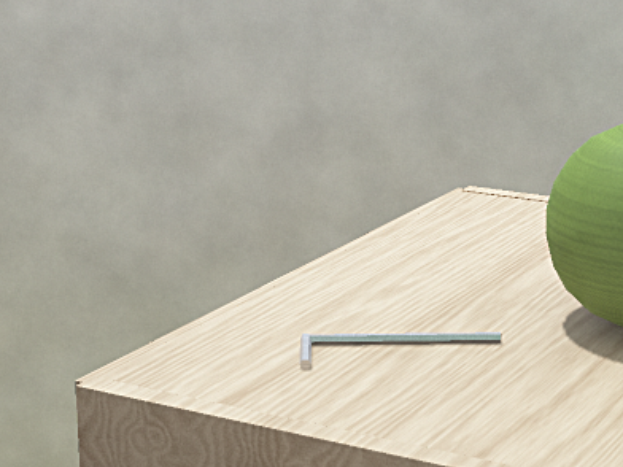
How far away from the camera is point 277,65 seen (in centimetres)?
123.2

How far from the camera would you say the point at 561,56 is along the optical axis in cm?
117.2

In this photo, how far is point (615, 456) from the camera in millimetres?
382

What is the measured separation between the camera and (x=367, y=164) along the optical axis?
4.051 ft

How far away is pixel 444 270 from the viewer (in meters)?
0.54

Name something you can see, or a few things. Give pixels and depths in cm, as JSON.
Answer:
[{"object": "hex key", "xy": [390, 339], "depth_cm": 46.2}]

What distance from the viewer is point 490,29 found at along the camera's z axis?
1180 millimetres
